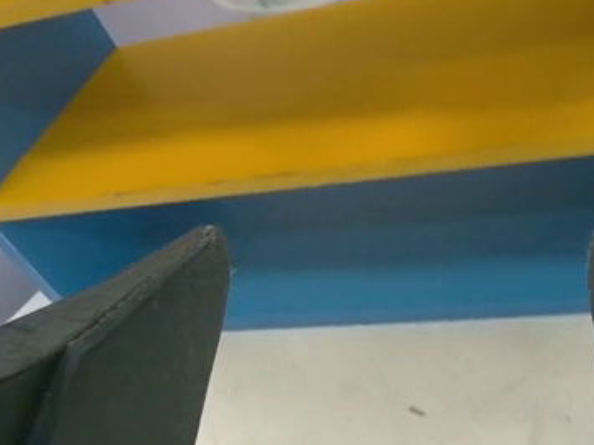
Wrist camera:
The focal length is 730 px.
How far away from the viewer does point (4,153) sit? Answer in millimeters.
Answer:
552
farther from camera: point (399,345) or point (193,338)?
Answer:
point (399,345)
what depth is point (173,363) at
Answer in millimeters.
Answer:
124
